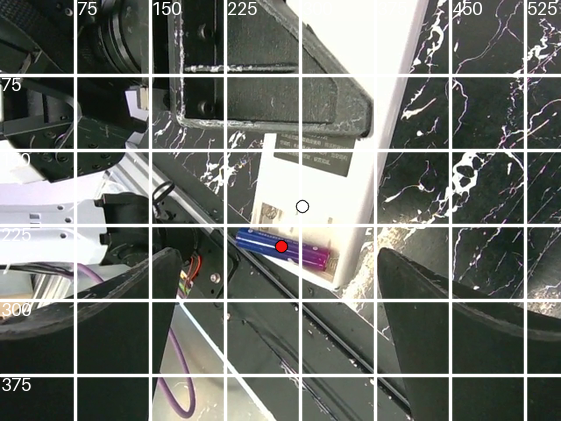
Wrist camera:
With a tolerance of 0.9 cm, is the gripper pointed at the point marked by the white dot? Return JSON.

{"estimate": false}

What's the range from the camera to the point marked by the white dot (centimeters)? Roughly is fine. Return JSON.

{"estimate_cm": 15}

